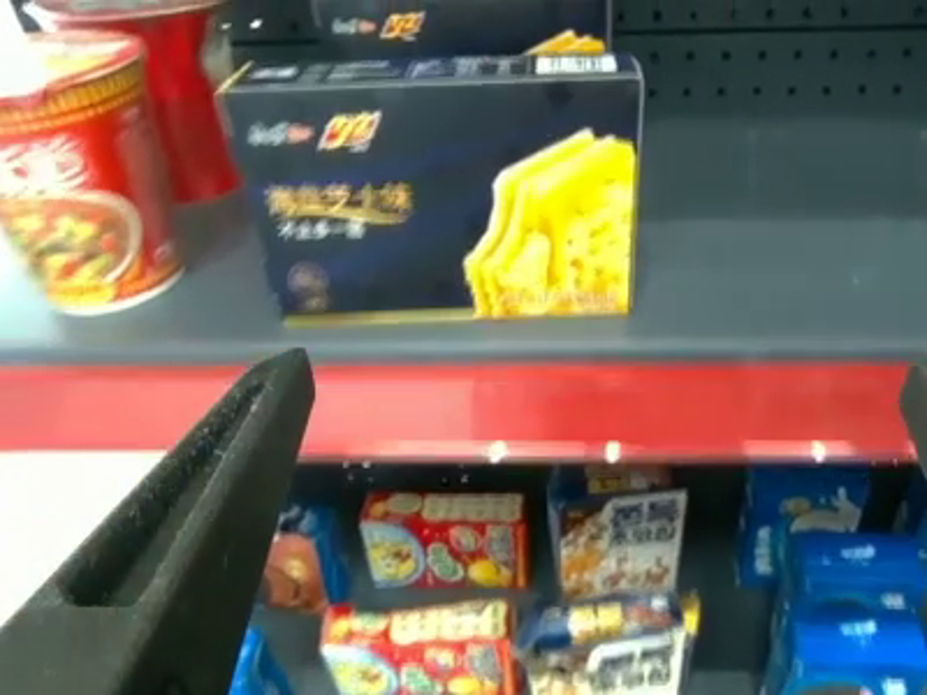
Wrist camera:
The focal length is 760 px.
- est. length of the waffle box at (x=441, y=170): 16 centimeters
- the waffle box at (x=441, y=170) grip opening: 11 centimeters
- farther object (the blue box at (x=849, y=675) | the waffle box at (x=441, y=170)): The blue box
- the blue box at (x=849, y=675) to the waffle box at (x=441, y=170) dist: 44 centimeters
